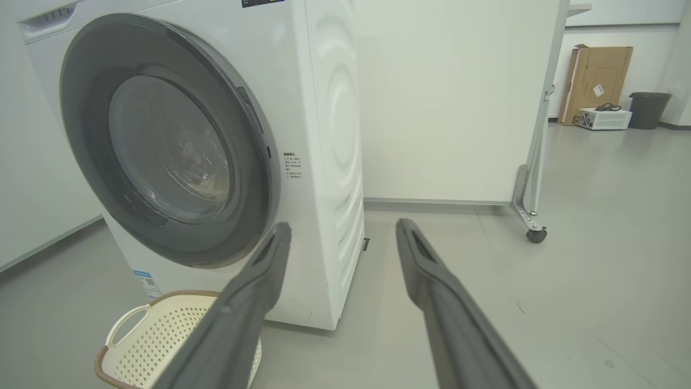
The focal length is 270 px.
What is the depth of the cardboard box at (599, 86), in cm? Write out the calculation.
Physical size ≈ 48.5 cm
Endpoints: (566, 79), (621, 91)
Size in the image = √((621 - 566)² + (91 - 79)²) = 56 px
Depth = focal length × physical size / size in the image = 270 × 48.5 / 56 = 233.8 cm
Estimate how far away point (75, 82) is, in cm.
47.4
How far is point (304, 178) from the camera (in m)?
0.477
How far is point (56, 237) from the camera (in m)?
1.123
